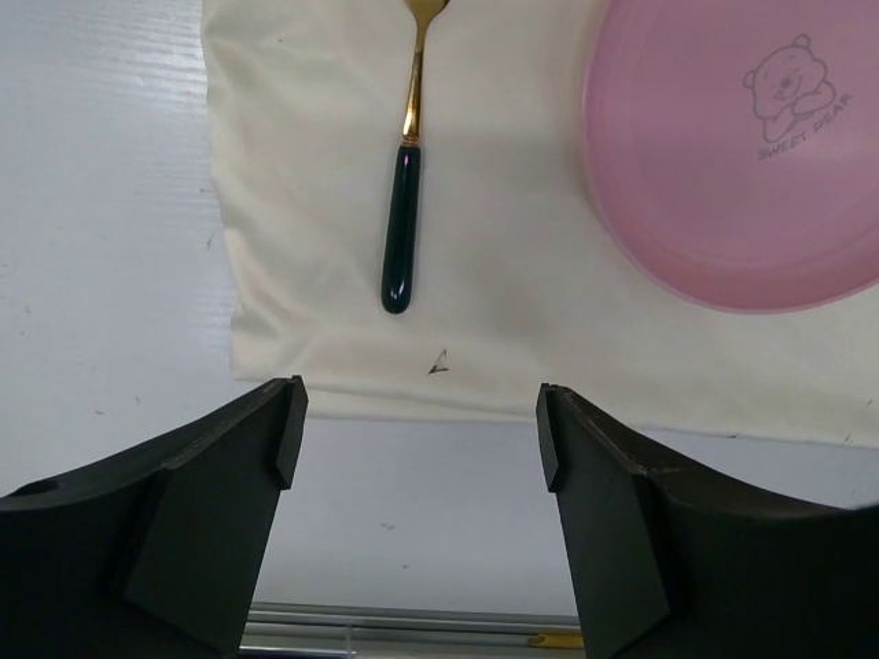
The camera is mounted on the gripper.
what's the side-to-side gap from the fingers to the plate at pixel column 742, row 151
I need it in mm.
About 148mm right, I think.
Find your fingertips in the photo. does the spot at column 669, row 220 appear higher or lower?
The spot at column 669, row 220 is higher in the photo.
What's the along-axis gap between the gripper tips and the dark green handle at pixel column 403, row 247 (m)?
The dark green handle at pixel column 403, row 247: 0.119m.
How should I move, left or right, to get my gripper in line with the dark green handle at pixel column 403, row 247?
Left, I think.
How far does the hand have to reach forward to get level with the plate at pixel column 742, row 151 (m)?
Approximately 0.146m.
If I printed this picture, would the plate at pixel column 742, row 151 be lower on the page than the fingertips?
No.
